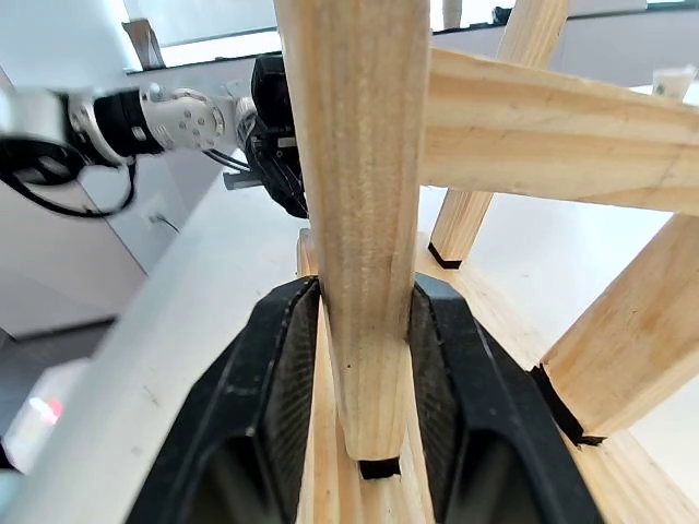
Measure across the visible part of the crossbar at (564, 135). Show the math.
Physical size ~ 3.2 cm
Opposite edges: (557, 198), (572, 78)
Size in the image = sqrt((572 - 557)**2 + (198 - 78)**2) = 121 px
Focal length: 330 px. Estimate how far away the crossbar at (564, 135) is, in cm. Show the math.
Distance = focal length * physical size / size in the image = 330 * 3.2 / 121 = 8.7 cm
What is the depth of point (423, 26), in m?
0.061
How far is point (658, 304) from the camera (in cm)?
14.0
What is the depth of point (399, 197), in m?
0.075
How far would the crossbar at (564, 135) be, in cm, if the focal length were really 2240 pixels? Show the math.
Distance = focal length * physical size / size in the image = 2240 * 3.2 / 121 = 59.2 cm
